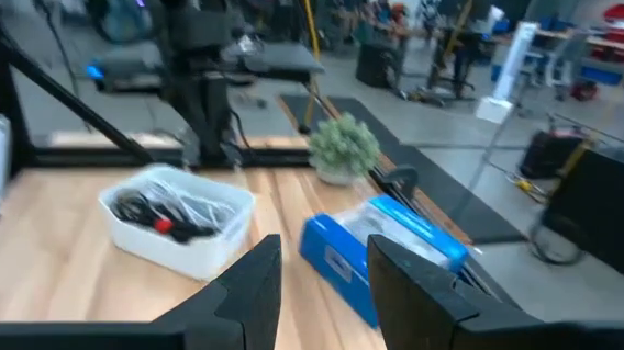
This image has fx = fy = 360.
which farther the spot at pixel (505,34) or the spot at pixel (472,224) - the spot at pixel (505,34)
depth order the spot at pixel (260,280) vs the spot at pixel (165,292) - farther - the spot at pixel (165,292)
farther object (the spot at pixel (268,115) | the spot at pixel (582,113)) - the spot at pixel (582,113)
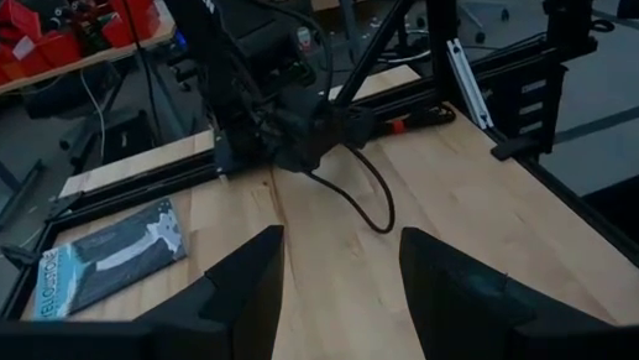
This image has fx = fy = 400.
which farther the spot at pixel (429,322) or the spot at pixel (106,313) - the spot at pixel (106,313)
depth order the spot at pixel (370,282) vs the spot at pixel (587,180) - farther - the spot at pixel (587,180)
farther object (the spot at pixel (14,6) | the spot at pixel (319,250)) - the spot at pixel (14,6)
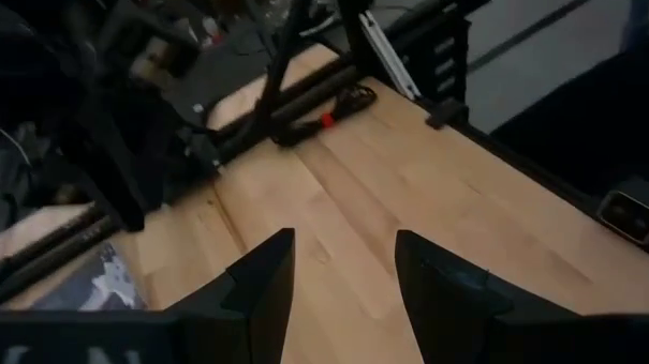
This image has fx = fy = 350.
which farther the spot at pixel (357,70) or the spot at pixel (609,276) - the spot at pixel (357,70)
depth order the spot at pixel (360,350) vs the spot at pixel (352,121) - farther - the spot at pixel (352,121)
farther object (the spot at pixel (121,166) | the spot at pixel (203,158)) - the spot at pixel (203,158)
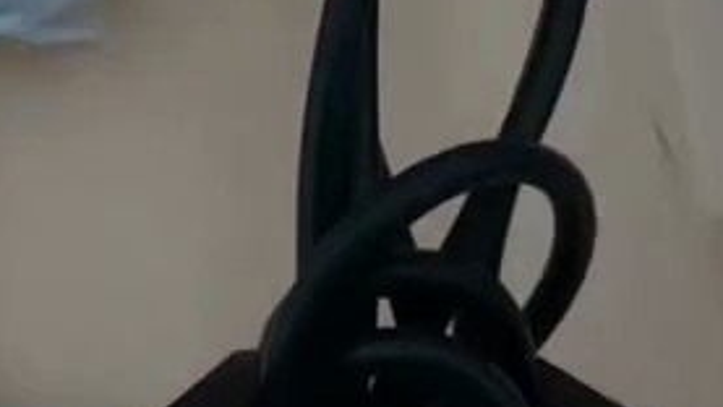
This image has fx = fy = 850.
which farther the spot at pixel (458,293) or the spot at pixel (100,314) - the spot at pixel (100,314)
